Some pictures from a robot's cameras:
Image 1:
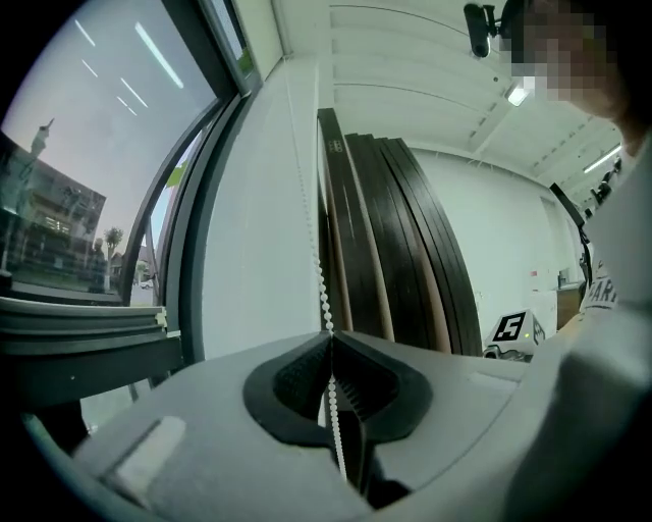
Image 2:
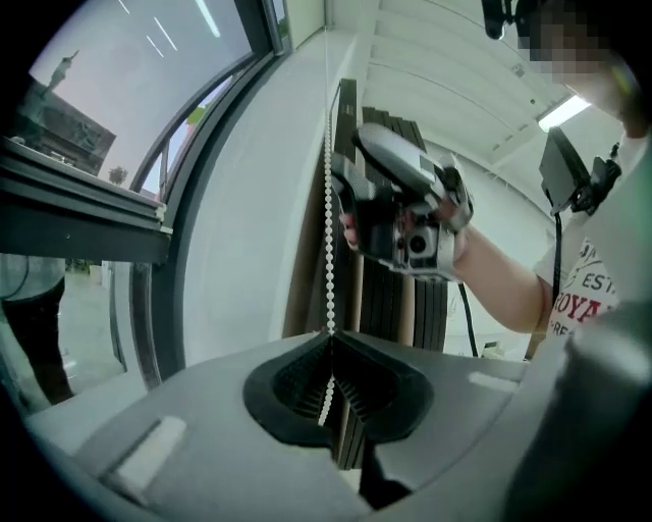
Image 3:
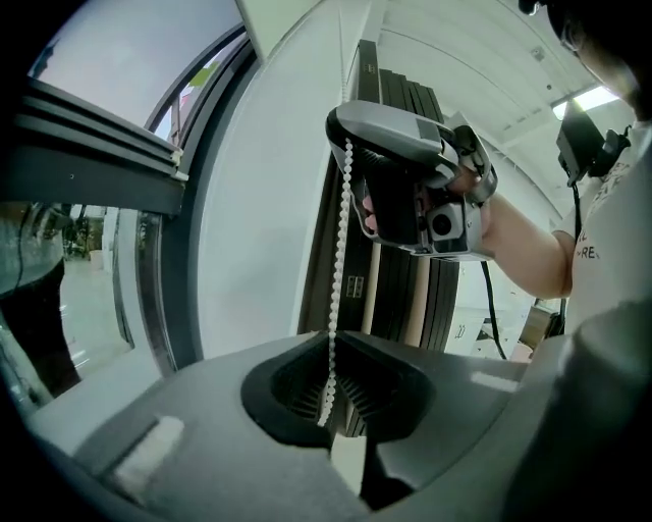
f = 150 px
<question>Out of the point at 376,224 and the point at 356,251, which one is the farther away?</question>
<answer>the point at 356,251</answer>
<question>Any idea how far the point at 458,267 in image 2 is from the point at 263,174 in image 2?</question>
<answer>0.393 m</answer>
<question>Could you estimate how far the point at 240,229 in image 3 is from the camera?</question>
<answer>0.288 m</answer>
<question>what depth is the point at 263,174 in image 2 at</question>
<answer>0.302 m</answer>
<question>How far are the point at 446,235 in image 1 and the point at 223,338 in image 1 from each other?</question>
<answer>0.661 m</answer>
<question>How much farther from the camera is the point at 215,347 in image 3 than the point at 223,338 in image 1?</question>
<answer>0.072 m</answer>
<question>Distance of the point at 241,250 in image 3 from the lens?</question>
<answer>0.294 m</answer>
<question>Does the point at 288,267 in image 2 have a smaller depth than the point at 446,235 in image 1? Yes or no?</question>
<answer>yes</answer>
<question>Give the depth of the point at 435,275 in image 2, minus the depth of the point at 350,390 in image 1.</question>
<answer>0.063 m</answer>
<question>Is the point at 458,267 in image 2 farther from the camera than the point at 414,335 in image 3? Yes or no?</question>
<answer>no</answer>
